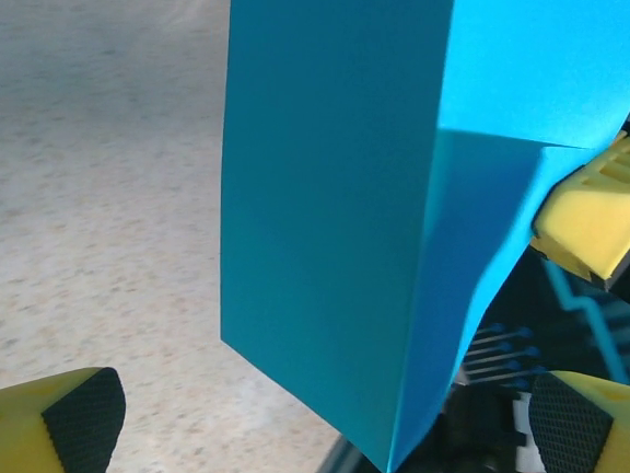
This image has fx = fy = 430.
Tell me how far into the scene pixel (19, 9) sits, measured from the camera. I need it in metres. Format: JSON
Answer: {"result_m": 0.309}
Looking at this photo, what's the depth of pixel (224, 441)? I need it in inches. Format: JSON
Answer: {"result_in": 12.9}
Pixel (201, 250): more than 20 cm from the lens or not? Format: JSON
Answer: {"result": true}
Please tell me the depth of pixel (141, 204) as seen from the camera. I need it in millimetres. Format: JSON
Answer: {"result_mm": 339}
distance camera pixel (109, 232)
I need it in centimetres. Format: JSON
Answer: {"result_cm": 30.9}
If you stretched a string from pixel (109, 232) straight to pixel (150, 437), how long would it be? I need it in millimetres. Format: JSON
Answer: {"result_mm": 144}
